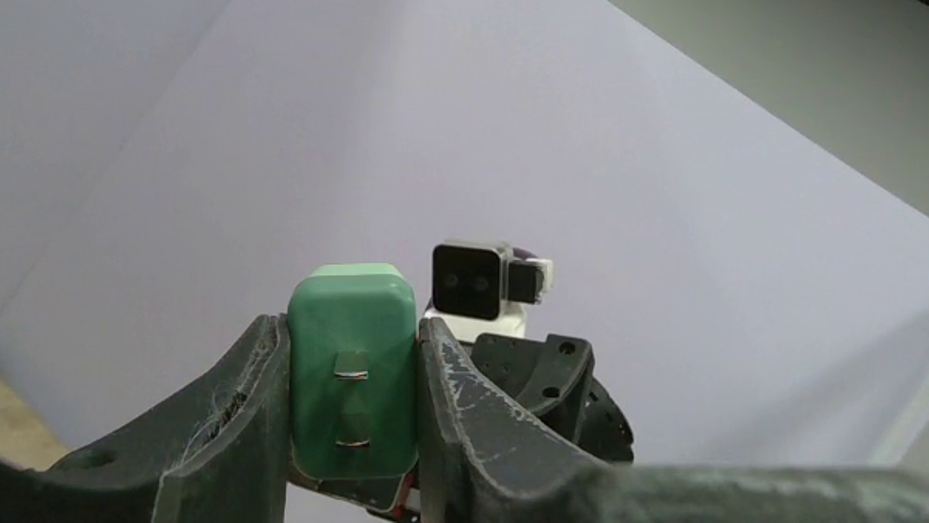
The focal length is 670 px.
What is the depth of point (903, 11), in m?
2.240
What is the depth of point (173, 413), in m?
0.089
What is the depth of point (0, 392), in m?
0.886
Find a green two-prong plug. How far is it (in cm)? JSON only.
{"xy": [353, 302], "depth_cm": 13.3}
